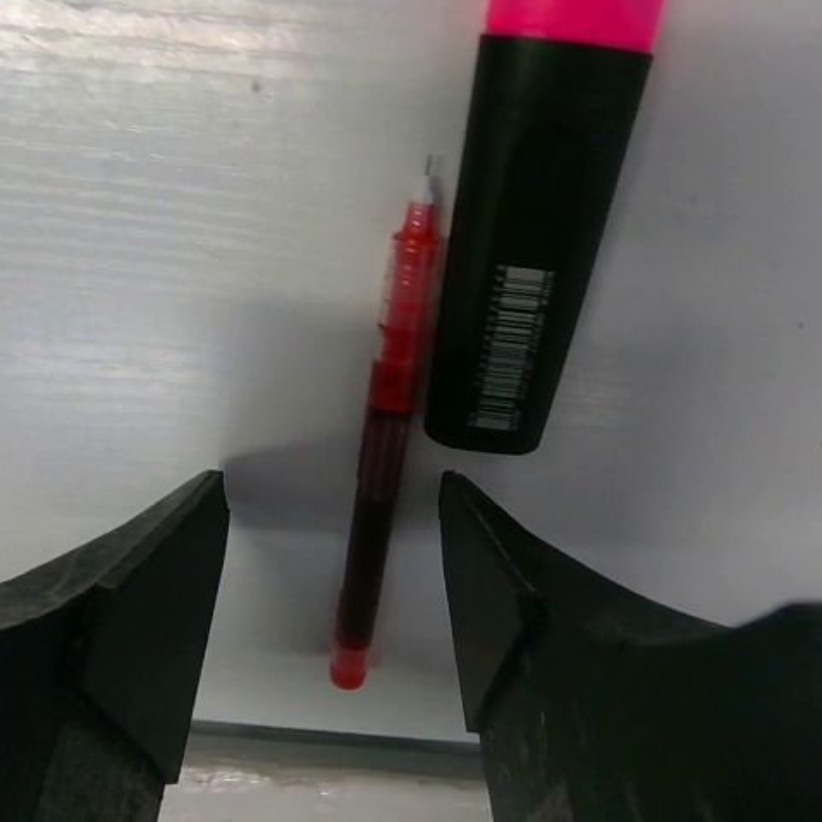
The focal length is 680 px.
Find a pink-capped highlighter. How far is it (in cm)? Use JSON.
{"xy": [566, 61], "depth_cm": 10.2}
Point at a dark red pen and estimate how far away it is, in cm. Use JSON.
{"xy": [398, 367], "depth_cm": 13.3}
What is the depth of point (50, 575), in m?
0.089
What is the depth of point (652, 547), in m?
0.153
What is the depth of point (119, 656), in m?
0.083
